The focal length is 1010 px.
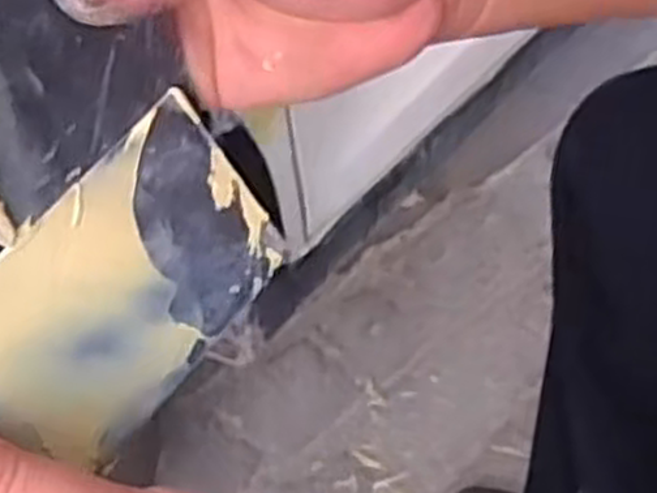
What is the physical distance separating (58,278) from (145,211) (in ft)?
0.11

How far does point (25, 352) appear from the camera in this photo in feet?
0.95

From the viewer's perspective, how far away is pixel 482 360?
1093mm

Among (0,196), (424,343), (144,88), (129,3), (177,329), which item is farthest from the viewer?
(424,343)

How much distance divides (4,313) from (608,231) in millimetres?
415

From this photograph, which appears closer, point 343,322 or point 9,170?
point 9,170

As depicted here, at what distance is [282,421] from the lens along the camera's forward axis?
1070 millimetres

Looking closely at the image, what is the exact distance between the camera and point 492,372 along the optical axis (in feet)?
3.54

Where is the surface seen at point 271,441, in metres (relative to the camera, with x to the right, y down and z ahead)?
(-0.059, 0.202, 1.056)

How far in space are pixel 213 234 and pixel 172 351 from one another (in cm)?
3.9

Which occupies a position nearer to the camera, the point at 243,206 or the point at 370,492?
the point at 243,206

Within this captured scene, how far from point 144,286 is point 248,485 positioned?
29.59 inches

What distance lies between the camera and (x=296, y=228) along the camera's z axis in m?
0.82

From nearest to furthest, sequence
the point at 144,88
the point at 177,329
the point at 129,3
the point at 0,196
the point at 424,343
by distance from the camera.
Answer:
the point at 129,3 → the point at 0,196 → the point at 144,88 → the point at 177,329 → the point at 424,343

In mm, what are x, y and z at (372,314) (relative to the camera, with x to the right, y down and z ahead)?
(50, 78, 1156)

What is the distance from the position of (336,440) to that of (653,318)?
50.8 centimetres

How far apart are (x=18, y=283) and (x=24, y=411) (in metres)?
0.04

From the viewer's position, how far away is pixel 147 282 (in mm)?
310

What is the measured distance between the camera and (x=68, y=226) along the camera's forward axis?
0.942 ft

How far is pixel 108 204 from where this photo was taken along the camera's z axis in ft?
0.97

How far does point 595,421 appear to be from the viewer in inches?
25.11

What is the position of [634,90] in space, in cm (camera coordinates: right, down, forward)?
(18.1, -9.2, 59.2)

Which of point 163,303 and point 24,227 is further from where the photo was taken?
point 163,303
